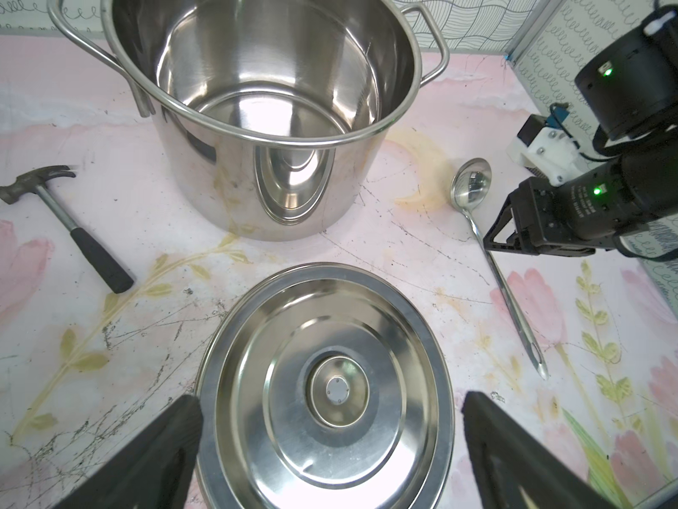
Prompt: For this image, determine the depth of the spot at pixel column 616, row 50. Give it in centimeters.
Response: 21.9

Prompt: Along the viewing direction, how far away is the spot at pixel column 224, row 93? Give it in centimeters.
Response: 39.9

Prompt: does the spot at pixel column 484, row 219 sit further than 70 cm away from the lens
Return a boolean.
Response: False

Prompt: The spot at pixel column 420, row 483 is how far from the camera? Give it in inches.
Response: 11.0

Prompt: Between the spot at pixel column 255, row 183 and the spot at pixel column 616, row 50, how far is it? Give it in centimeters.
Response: 29.5

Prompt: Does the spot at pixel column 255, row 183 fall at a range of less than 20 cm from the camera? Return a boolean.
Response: False

